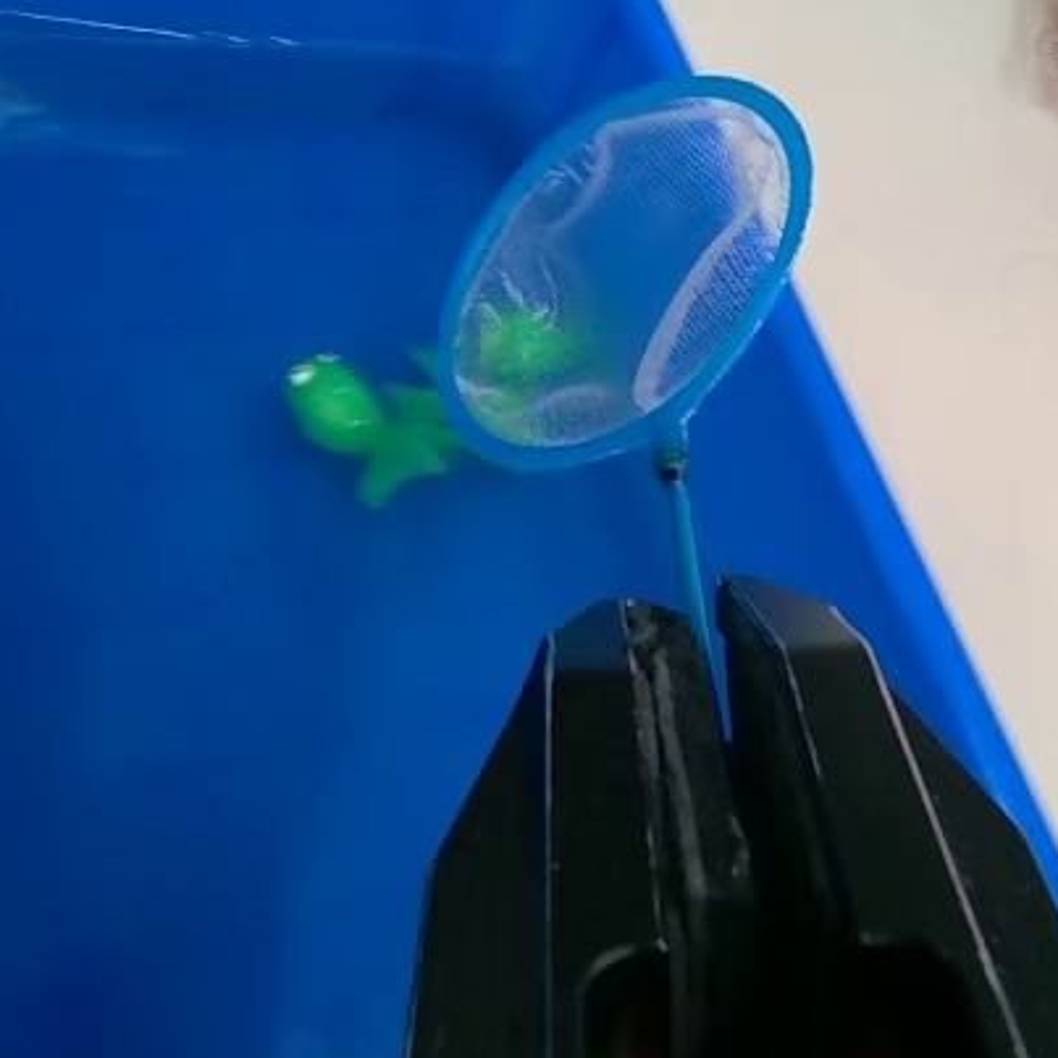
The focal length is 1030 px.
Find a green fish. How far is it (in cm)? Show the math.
Pixel: (410, 442)
Endpoints: (319, 358), (425, 475)
Span in the image = sqrt((425 - 319)**2 + (475 - 358)**2) = 158 px
Actual span ~ 3.2 cm
Depth = focal length * actual span / span in the image = 1030 * 3.2 / 158 = 20.9 cm
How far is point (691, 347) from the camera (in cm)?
16.4
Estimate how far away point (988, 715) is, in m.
0.180
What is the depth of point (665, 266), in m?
0.168
